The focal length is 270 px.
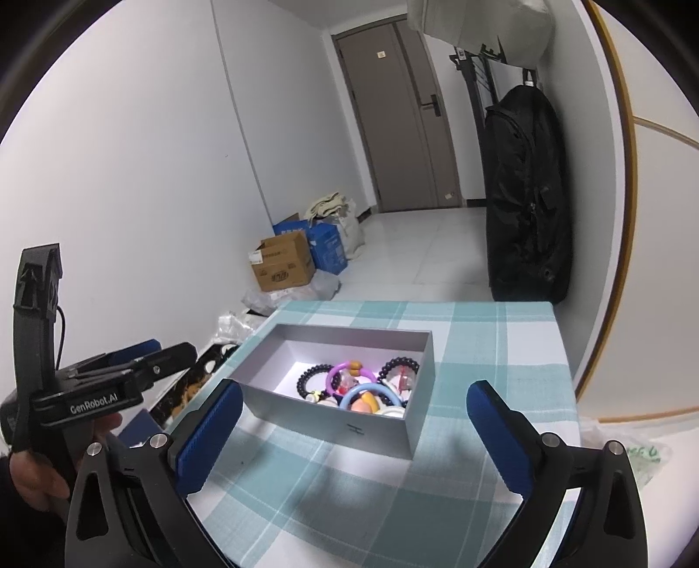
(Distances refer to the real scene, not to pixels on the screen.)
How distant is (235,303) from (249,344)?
937 mm

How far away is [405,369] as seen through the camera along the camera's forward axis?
0.828 feet

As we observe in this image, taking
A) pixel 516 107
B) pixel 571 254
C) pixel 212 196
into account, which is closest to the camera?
pixel 516 107

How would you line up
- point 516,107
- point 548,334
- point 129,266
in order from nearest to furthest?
1. point 548,334
2. point 516,107
3. point 129,266

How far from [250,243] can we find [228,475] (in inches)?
49.85

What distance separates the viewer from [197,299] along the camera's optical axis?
3.408ft

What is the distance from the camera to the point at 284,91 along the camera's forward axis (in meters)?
1.365

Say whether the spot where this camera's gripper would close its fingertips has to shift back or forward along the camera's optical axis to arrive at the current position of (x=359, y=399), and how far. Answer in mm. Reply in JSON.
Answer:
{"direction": "forward", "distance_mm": 111}

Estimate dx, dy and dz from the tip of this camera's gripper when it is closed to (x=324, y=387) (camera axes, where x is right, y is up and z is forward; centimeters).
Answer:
(-3.6, -5.7, 16.0)

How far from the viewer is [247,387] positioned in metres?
0.228

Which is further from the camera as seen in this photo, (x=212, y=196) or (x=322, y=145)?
(x=322, y=145)

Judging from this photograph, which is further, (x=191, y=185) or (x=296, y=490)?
(x=191, y=185)

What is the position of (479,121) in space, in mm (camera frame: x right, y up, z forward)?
(437, 641, 718)

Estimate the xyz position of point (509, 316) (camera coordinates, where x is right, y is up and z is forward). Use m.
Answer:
(0.198, -0.016, 0.307)

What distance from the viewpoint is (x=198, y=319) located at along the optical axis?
104.9 cm

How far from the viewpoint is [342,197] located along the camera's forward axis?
1509mm

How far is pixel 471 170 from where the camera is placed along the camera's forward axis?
2.015m

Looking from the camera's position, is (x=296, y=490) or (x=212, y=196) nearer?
(x=296, y=490)

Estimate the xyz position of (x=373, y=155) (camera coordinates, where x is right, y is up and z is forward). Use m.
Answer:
(0.169, 1.415, 2.308)

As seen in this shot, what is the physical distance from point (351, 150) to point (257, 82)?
1.234m

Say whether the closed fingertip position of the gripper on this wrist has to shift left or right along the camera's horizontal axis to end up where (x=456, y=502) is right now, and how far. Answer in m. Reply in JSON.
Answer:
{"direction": "right", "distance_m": 0.073}

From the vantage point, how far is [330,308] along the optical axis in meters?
0.437

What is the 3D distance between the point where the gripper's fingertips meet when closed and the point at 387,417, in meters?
0.057

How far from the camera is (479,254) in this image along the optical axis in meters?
1.395

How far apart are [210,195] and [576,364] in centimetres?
140.4

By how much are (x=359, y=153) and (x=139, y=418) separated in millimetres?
2600

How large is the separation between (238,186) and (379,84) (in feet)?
5.710
